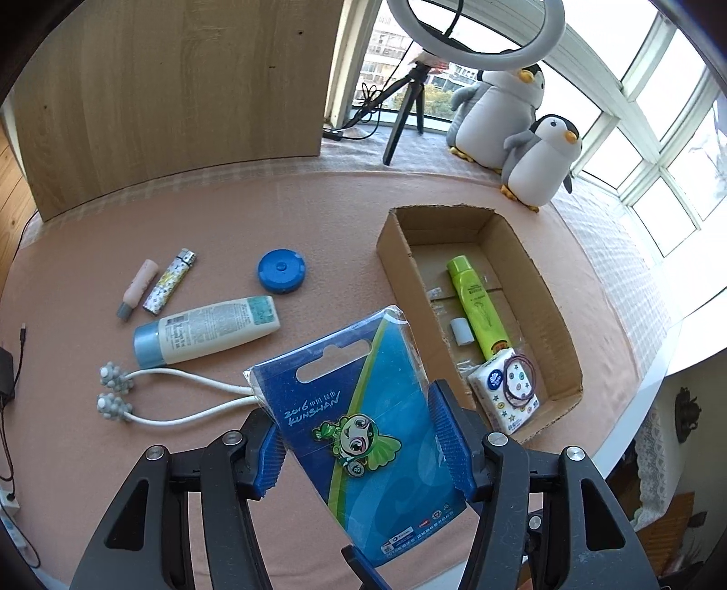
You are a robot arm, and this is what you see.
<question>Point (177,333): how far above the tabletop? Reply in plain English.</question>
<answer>It's 2.9 cm up.</answer>
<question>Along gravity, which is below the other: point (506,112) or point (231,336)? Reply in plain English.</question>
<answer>Point (231,336) is lower.</answer>
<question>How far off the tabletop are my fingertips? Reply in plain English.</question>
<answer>The tips are 12.5 cm up.</answer>
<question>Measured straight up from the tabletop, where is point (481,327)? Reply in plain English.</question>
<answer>Its height is 2.1 cm.</answer>
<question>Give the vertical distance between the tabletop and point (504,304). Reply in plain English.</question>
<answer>It's 0.0 cm up.</answer>
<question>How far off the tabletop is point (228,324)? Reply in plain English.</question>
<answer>It's 2.4 cm up.</answer>
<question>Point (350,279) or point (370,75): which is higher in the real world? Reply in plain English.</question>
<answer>It's point (370,75).</answer>
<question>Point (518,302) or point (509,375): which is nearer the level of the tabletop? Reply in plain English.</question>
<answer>It's point (518,302).</answer>
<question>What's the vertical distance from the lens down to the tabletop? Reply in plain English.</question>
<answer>It's 25.3 cm up.</answer>
